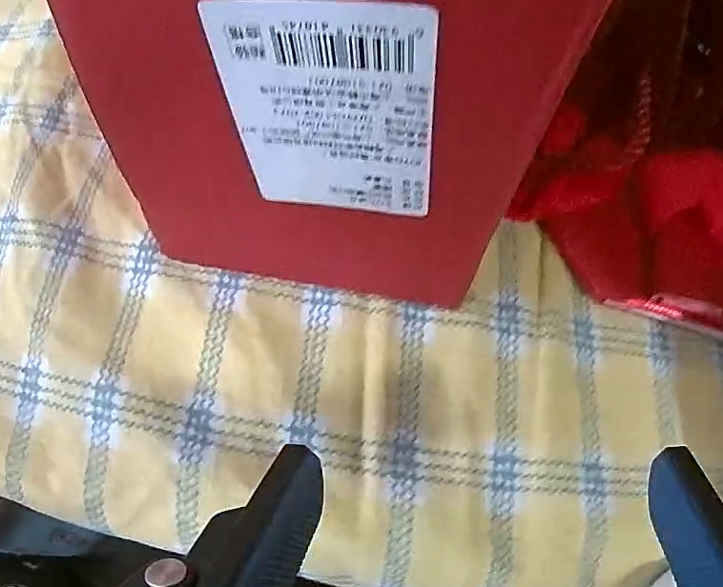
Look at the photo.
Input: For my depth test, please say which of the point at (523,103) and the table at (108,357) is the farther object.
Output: The table at (108,357).
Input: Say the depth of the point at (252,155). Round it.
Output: About 13 cm.
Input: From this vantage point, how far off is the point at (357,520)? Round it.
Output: About 16 cm.
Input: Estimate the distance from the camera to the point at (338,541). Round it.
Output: About 16 cm.
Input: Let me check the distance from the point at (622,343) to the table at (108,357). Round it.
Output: About 17 cm.
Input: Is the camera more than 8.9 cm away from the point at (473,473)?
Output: Yes.
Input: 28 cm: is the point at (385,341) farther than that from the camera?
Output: No.
